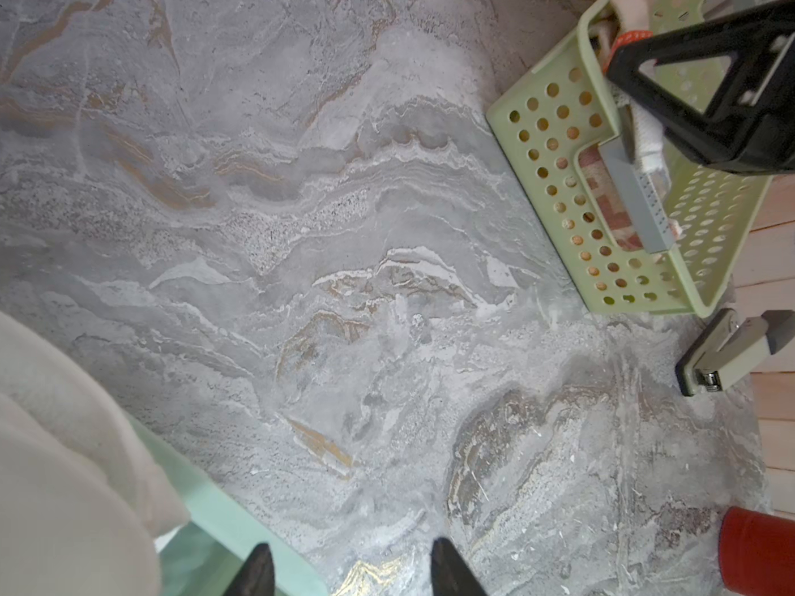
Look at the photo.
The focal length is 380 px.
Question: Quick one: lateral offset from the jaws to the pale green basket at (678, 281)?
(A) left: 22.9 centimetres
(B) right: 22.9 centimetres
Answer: (B) right: 22.9 centimetres

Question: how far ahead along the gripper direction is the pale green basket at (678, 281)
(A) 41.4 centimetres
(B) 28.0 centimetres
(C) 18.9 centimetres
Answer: (C) 18.9 centimetres

